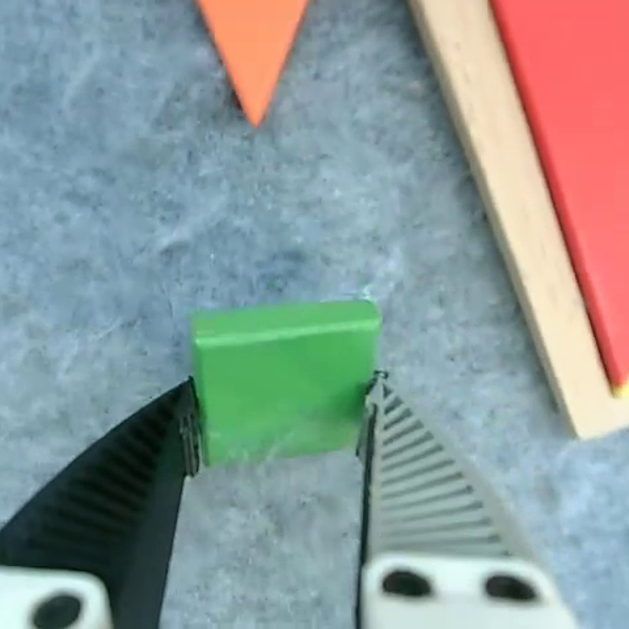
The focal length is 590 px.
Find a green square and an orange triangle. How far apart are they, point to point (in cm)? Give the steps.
Green square: pixel (285, 374), depth ≈ 11.9 cm
Orange triangle: pixel (252, 37), depth ≈ 9.8 cm
Offset in the image plane ≈ 5.8 cm
Depth offset = 11.9 − 9.8 = 2.1 cm
Distance = √(offset in the image plane² + depth offset²) = √(5.8² + 2.1²) = 6.2 cm
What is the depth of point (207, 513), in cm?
16.1
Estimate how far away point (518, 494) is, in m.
0.15
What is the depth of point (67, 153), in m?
0.12
